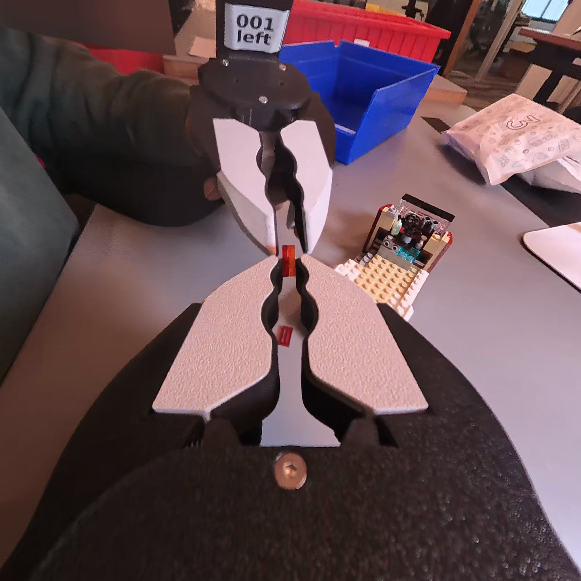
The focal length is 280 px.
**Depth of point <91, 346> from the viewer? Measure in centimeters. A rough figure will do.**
Around 19 centimeters.

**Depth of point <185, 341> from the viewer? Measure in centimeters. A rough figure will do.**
Around 8 centimeters.

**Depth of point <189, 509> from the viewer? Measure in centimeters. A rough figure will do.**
Around 5 centimeters.

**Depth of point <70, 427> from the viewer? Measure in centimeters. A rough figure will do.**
Around 16 centimeters.

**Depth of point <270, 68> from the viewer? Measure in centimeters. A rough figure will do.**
Around 18 centimeters.

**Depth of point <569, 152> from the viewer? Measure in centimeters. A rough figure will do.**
Around 37 centimeters.

